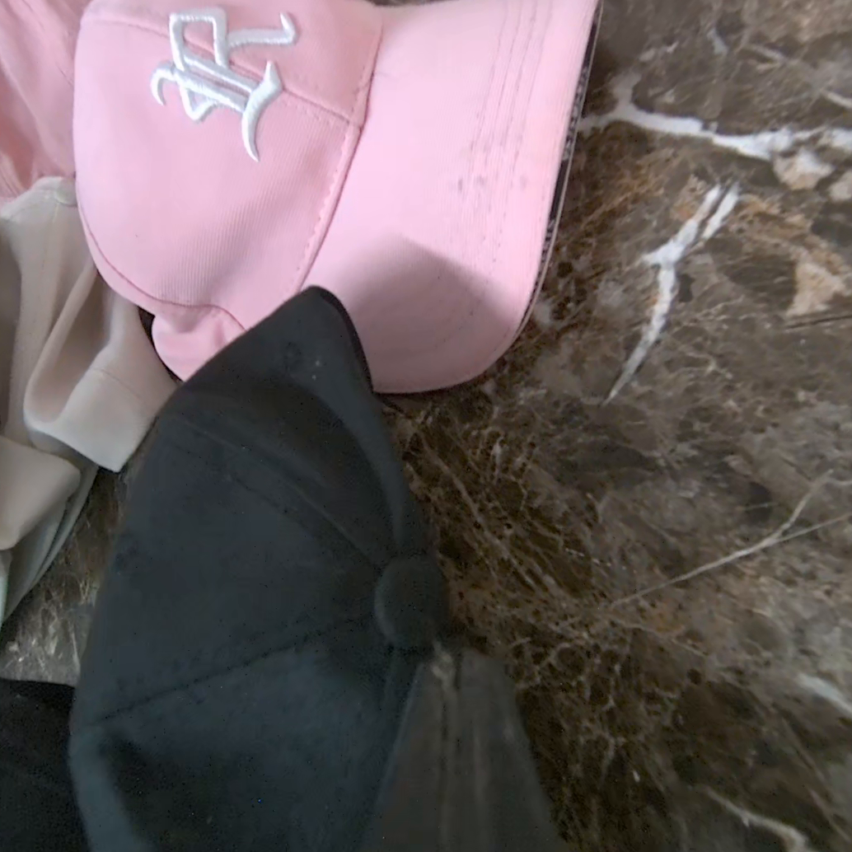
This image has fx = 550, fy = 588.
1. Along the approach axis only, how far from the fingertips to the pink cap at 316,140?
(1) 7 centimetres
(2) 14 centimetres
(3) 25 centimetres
2
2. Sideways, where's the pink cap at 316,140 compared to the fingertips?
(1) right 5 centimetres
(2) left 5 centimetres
2
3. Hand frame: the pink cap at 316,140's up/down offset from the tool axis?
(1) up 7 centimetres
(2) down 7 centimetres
1
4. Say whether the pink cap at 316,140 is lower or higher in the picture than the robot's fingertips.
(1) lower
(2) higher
2
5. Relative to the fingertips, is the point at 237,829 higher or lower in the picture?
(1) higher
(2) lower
2
